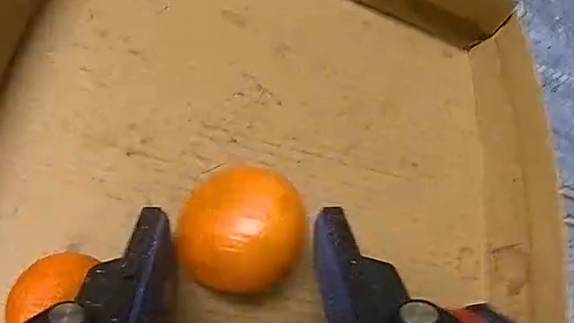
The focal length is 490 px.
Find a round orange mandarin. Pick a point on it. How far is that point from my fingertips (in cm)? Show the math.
Where the fingertips would meet: at (242, 220), depth ≈ 13.1 cm
Round orange mandarin: at (241, 231), depth ≈ 11.9 cm
Ahead = object depth - fingertip depth = 11.9 - 13.1 = -1.2 cm
Right of the fingertips ≈ 0.0 cm
Down from the fingertips ≈ 0.0 cm
Distance = √(ahead² + right² + down²) = √((-1.2)² + 0.0² + 0.0²) = 1.2 cm
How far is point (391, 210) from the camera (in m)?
0.169
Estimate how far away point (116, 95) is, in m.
0.157
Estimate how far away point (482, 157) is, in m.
0.197
